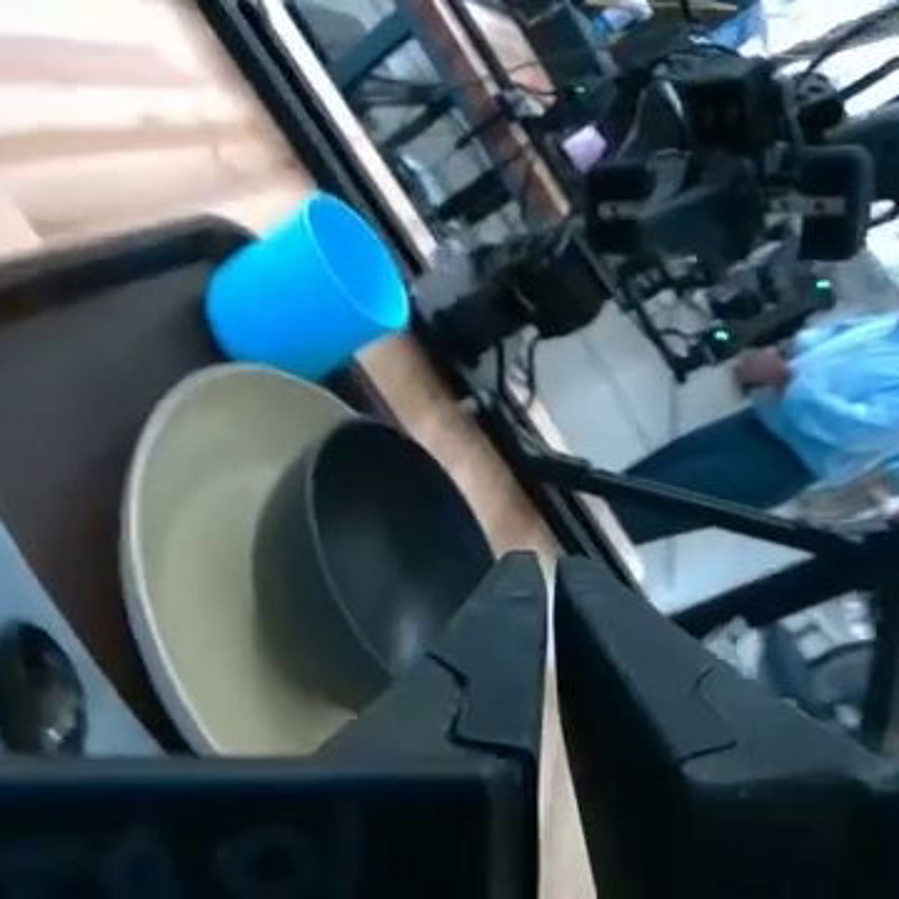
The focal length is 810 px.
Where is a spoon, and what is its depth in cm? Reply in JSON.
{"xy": [36, 687], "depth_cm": 27.4}
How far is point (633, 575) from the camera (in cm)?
88.6
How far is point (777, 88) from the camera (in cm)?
49.4
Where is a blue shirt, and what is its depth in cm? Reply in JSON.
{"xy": [872, 395], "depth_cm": 215.4}
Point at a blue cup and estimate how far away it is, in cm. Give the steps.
Position in the image: (308, 298)
Opposite edges: (259, 239), (351, 358)
Size in pixels = √((351 − 259)² + (358 − 239)²) = 150 px
Actual size ≈ 8.3 cm
Distance from the camera = focal length × actual size ÷ size in pixels = 810 × 8.3 ÷ 150 = 44.8 cm
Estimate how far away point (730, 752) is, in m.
0.06
